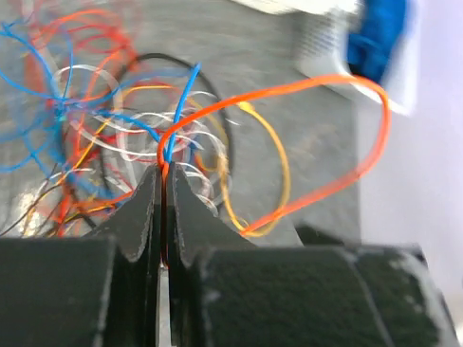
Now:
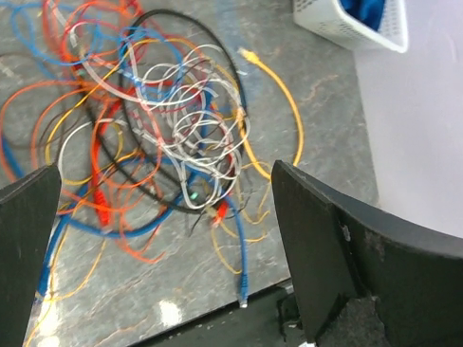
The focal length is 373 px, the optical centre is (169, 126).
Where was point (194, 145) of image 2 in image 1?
hidden
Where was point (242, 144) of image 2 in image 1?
[222, 201]
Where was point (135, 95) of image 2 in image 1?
[115, 144]
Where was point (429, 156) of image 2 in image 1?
[418, 223]
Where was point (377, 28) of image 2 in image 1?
[382, 86]
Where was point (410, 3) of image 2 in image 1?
[421, 62]
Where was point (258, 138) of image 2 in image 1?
[241, 190]
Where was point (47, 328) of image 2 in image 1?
out of view
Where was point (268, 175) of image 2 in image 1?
[245, 231]
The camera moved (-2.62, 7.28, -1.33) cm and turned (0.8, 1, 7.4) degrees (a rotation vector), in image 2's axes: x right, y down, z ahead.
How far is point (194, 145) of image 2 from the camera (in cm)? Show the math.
Same point in image 1: hidden, so can't triangulate
Depth by eye ≈ 49.0 cm
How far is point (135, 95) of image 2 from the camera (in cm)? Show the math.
Same point in image 1: (115, 144)
Lens distortion: small
Without the rotation = (115, 144) rotated by (-0.8, -1, -7.4) degrees = (111, 157)
Parallax in y = 157 - 95 = 62 px
Pixels from centre = 157 - 126 = 31 px
Depth = (focal length × move down - pixels from centre × move ahead) / parallax = (373 × 7.28 - 31 × (-1.33)) / 62 = (2715.44 - (-41.23)) / 62 = 2756.67 / 62 = 44.5 cm
